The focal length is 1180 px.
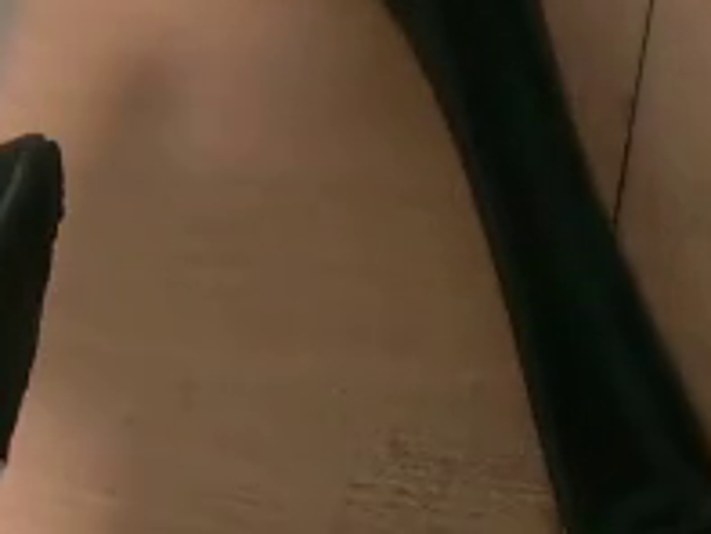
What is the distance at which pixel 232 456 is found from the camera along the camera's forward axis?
193mm

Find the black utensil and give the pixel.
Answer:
(489,99)

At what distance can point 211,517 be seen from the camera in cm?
19.1

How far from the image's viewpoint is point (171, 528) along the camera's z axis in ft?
0.626

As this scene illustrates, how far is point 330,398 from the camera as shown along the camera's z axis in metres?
0.193

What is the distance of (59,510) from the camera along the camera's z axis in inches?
7.57

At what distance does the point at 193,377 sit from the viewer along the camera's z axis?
7.72 inches
